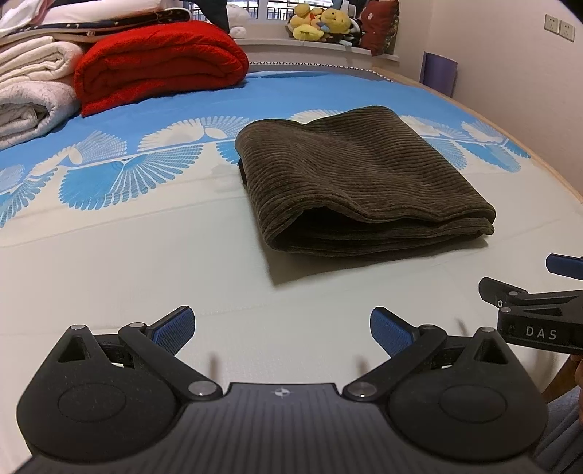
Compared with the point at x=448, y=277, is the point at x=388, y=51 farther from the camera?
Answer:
yes
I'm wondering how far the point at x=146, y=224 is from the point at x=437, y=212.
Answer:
about 343 mm
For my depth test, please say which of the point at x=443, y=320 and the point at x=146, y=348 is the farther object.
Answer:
the point at x=443, y=320
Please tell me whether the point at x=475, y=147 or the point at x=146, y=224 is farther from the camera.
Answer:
the point at x=475, y=147
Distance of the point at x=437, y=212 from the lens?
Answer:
about 271 mm
